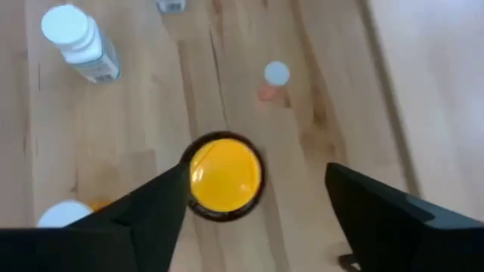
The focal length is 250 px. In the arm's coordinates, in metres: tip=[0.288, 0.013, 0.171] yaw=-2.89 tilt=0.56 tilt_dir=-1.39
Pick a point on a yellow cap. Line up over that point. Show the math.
Yellow cap: at (224, 163)
Going straight down, the gripper lands at: (252, 179)
Gap right in the picture ≈ -0.019 m
Gap up in the picture ≈ 0.010 m
Picture right, in the arm's axes = (cos(yaw), sin(yaw)) = (cos(-2.89), sin(-2.89)) = (-0.969, -0.249)
Picture up, in the arm's axes = (-sin(yaw), cos(yaw)) = (0.249, -0.969)
Move = gap right * picture right + gap up * picture up = -0.019 * (-0.969, -0.249) + 0.010 * (0.249, -0.969) = (0.021, -0.005) m
Target = tip + move = (0.288, 0.013) + (0.021, -0.005) = (0.309, 0.008) m
Distance to move = sqrt(0.021^2 + (-0.005)^2) = 0.022 m
Lined up already (within 0.02 m)? 0.022 >= 0.02, so no
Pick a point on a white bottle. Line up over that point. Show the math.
White bottle: at (71, 29)
Going straight down, the gripper lands at: (252, 179)
Gap right in the picture ≈ -0.160 m
Gap up in the picture ≈ 0.132 m
Picture right, in the arm's axes = (cos(yaw), sin(yaw)) = (cos(-2.89), sin(-2.89)) = (-0.969, -0.249)
Picture up, in the arm's axes = (-sin(yaw), cos(yaw)) = (0.249, -0.969)
Move = gap right * picture right + gap up * picture up = -0.160 * (-0.969, -0.249) + 0.132 * (0.249, -0.969) = (0.188, -0.088) m
Target = tip + move = (0.288, 0.013) + (0.188, -0.088) = (0.476, -0.075) m
Distance to move = sqrt(0.188^2 + (-0.088)^2) = 0.208 m
Lined up already (within 0.02 m)? 0.208 >= 0.02, so no
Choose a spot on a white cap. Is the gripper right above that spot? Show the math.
White cap: at (276, 72)
Going straight down, the gripper lands at: (252, 179)
Gap right in the picture ≈ 0.032 m
Gap up in the picture ≈ 0.112 m
Picture right, in the arm's axes = (cos(yaw), sin(yaw)) = (cos(-2.89), sin(-2.89)) = (-0.969, -0.249)
Picture up, in the arm's axes = (-sin(yaw), cos(yaw)) = (0.249, -0.969)
Move = gap right * picture right + gap up * picture up = 0.032 * (-0.969, -0.249) + 0.112 * (0.249, -0.969) = (-0.003, -0.116) m
Target = tip + move = (0.288, 0.013) + (-0.003, -0.116) = (0.285, -0.103) m
Distance to move = sqrt((-0.003)^2 + (-0.116)^2) = 0.116 m
Lined up (within 0.02 m)? 0.116 >= 0.02, so no
